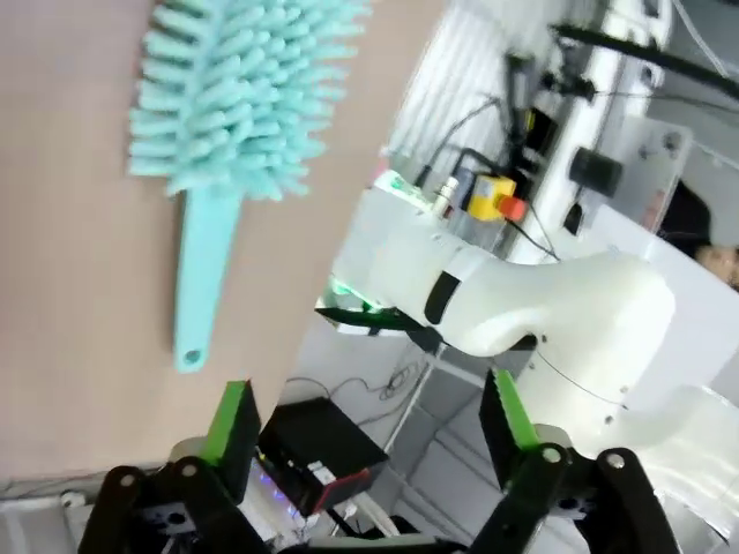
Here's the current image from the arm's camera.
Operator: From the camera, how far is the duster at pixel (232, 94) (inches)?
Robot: 7.1in
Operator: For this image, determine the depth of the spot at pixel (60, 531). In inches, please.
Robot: 47.6in
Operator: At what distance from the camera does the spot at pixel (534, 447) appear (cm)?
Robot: 10.1cm
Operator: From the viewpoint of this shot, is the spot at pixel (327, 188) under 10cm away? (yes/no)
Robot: no
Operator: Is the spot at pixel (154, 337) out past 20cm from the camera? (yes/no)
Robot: yes
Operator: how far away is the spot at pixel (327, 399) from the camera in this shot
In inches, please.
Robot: 85.3in
